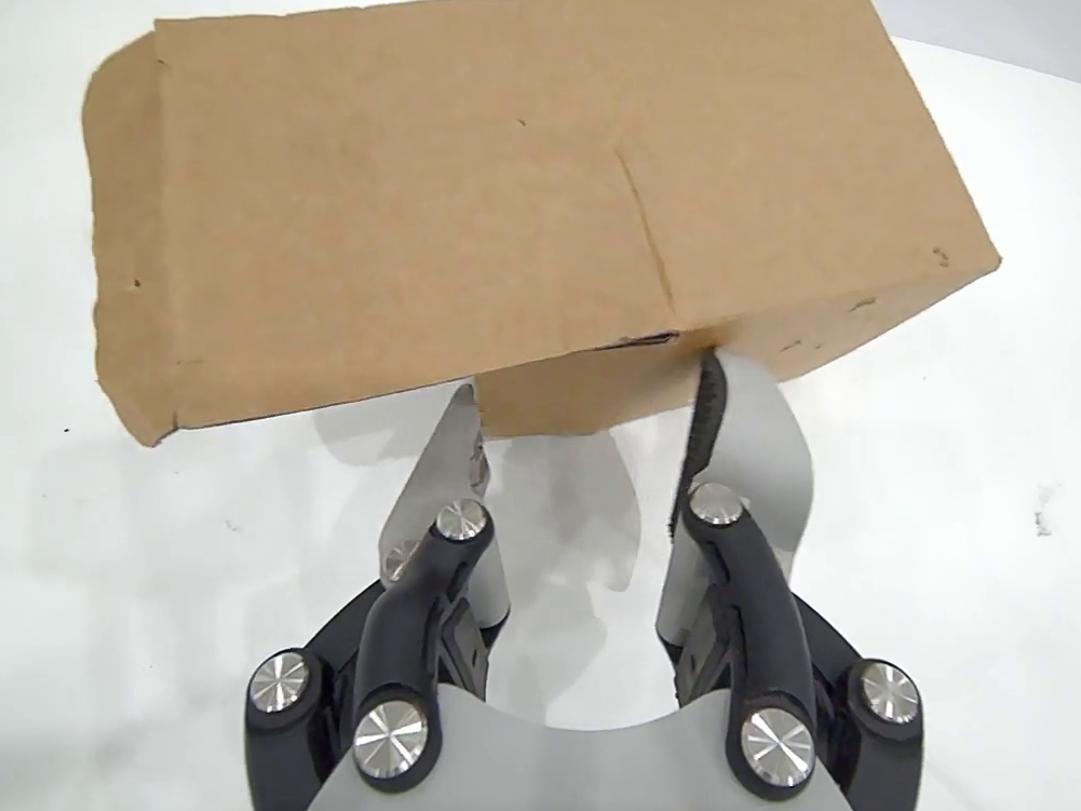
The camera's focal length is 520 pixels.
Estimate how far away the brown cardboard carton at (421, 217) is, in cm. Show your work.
Physical size ≈ 17.0 cm
Opposite edges: (94, 236), (962, 187)
Size in pixels = √((962 - 94)² + (236 - 187)²) = 869 px
Depth = focal length · physical size / size in pixels = 520 · 17.0 / 869 = 10.2 cm
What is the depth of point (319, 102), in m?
0.09
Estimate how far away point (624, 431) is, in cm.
16.9
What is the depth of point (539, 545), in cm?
15.5
